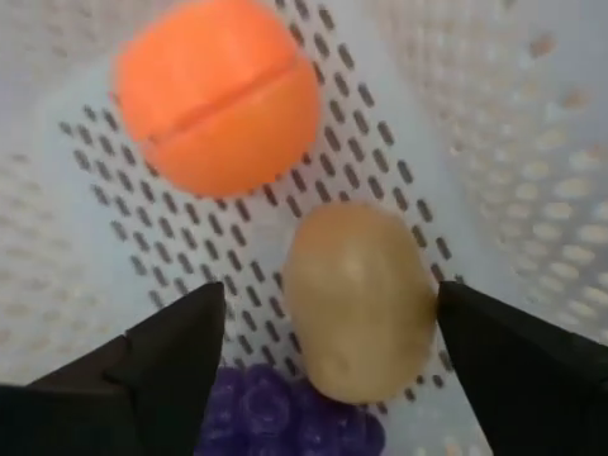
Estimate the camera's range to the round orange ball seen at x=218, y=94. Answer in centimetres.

Its depth is about 9.0 cm.

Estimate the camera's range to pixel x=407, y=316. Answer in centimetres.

Its depth is about 10.9 cm.

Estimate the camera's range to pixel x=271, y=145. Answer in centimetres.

Its depth is about 10.0 cm.

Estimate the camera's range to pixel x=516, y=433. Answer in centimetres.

Its depth is about 7.7 cm.

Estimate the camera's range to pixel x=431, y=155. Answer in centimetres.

Its depth is about 12.9 cm.

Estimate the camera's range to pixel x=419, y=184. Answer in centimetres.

Its depth is about 13.0 cm.

